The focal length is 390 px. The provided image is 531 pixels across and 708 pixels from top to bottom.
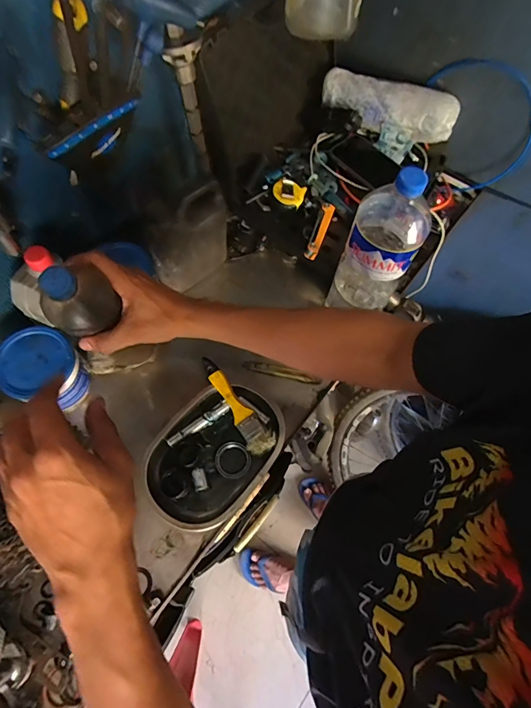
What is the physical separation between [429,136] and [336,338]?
55.0 centimetres

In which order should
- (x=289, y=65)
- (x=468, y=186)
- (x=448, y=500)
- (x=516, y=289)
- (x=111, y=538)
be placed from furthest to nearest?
(x=516, y=289) → (x=468, y=186) → (x=289, y=65) → (x=448, y=500) → (x=111, y=538)

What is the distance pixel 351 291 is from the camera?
659 mm

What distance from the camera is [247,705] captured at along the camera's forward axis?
3.726ft

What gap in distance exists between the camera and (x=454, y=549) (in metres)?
0.26

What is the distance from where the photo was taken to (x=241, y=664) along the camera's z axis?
1169 millimetres

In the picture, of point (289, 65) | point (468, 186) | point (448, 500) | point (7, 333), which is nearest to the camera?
point (448, 500)

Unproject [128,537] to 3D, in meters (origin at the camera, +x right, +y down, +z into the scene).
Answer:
(-0.100, 0.133, 0.283)

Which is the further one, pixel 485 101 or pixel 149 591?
pixel 485 101

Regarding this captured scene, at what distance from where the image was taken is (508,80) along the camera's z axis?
0.65m

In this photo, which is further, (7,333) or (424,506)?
(7,333)

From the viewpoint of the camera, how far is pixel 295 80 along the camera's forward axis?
71.8 cm

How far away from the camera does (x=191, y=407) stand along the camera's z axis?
60.5cm

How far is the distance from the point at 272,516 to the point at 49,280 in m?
1.17

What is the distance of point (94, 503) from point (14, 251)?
0.38 metres

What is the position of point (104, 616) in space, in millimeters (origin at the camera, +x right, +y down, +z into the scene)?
(-105, 172, 256)

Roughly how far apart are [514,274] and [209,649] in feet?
4.34

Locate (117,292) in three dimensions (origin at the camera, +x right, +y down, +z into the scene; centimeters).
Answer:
(-16.4, -6.8, 43.5)

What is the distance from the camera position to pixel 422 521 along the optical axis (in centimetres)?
33.7

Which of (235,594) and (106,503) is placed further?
(235,594)

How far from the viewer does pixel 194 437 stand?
0.58 meters

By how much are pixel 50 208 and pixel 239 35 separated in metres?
0.37

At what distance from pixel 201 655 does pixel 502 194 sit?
1443mm
